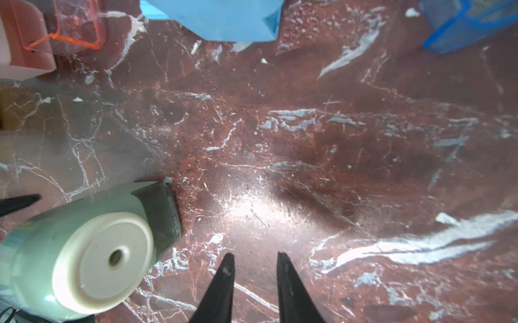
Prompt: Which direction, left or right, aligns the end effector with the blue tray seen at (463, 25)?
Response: Right.

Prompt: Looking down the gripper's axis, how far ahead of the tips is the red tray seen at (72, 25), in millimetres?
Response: ~131 millimetres.

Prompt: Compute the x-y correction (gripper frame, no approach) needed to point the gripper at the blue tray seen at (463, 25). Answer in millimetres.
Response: 76 millimetres right, 99 millimetres up.

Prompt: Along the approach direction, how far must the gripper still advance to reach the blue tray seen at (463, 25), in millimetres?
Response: ~18 millimetres.

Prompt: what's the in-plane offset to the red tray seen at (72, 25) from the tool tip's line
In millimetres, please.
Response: 165 millimetres left, 115 millimetres up.

